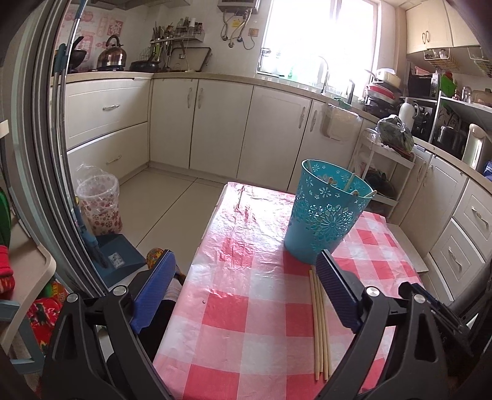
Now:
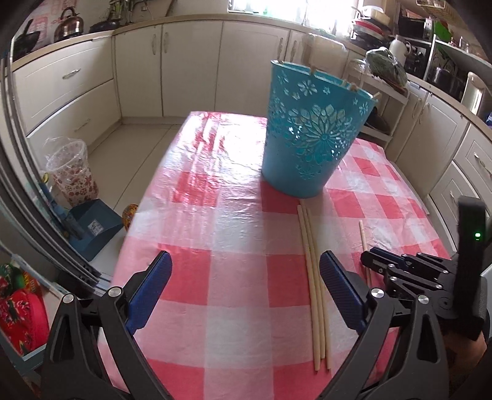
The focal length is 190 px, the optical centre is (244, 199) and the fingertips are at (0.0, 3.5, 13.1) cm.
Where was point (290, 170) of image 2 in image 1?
[306, 245]
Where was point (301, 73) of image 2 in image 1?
[322, 181]
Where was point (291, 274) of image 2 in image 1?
[302, 316]
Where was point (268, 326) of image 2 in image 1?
[285, 348]
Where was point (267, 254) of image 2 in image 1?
[286, 303]
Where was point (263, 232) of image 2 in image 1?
[284, 288]
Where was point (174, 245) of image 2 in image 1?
[222, 291]
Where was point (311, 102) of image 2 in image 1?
[326, 202]
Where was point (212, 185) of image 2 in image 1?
[248, 251]
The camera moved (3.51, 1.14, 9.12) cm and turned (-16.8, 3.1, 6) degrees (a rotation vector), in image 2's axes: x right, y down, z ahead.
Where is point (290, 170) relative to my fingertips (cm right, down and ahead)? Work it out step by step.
In image 1: (306, 245)
Lens distortion: too large to triangulate
Depth ≈ 22.7 cm
Right of the camera ≈ 5.7 cm
Down from the camera ≈ -3.6 cm
From the fingertips = (right, down, depth) - fingertips = (5.7, -3.6, 22.7) - (0.0, 3.5, 13.1) = (5.7, -7.1, 9.6) cm
Between the fingers? no
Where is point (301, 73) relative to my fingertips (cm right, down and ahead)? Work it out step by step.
In image 1: (322, 181)
Lens distortion: too large to triangulate
Depth ≈ 14.2 cm
Right of the camera ≈ 5.2 cm
Down from the camera ≈ -11.7 cm
From the fingertips = (right, down, depth) - fingertips = (5.2, -11.7, 14.2) - (0.0, 3.5, 13.1) = (5.2, -15.2, 1.1) cm
Between the fingers? no
